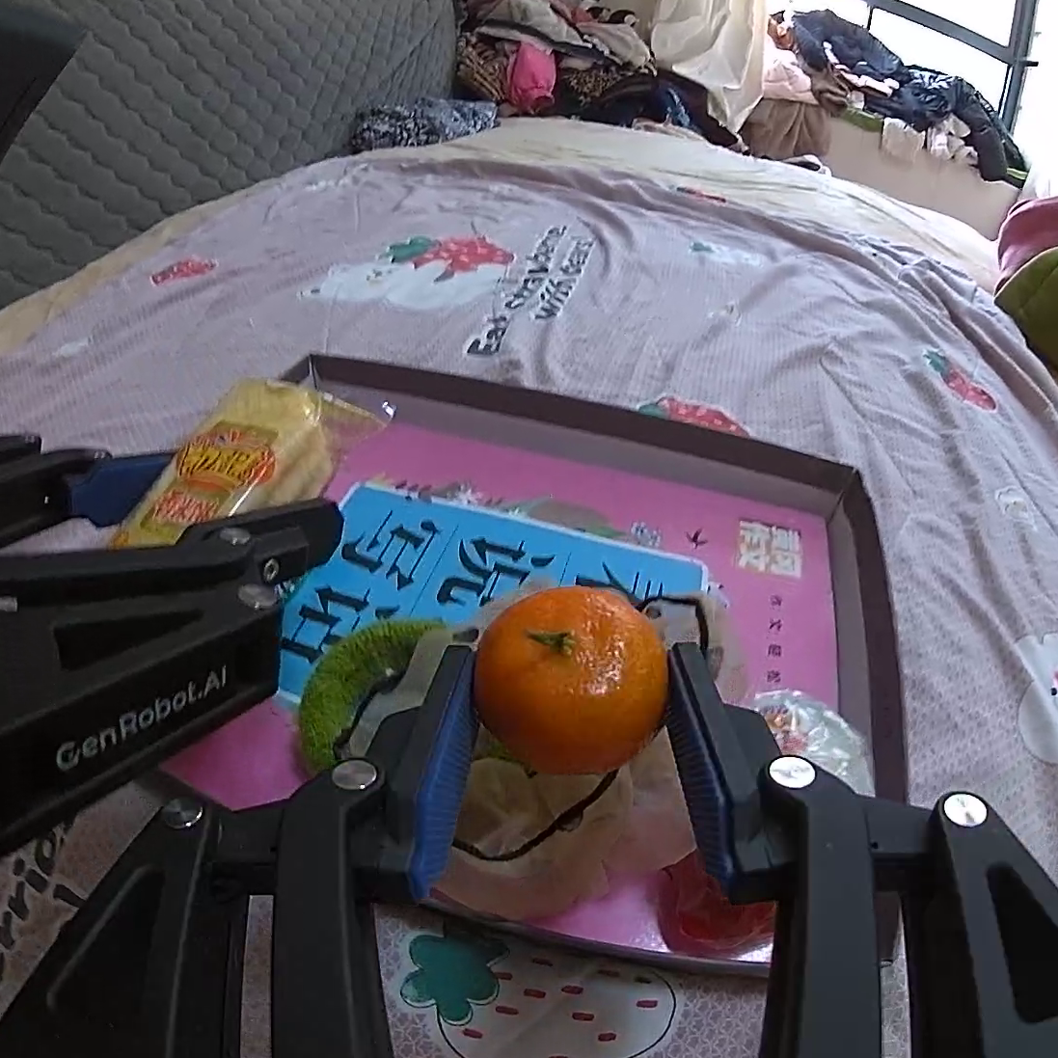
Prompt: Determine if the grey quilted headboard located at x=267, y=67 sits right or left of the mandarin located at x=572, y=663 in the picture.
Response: left

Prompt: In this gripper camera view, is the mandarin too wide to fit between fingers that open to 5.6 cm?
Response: no

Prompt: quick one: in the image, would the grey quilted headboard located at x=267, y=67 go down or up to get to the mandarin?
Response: down

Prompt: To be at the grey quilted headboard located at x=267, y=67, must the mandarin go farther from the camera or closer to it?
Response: farther

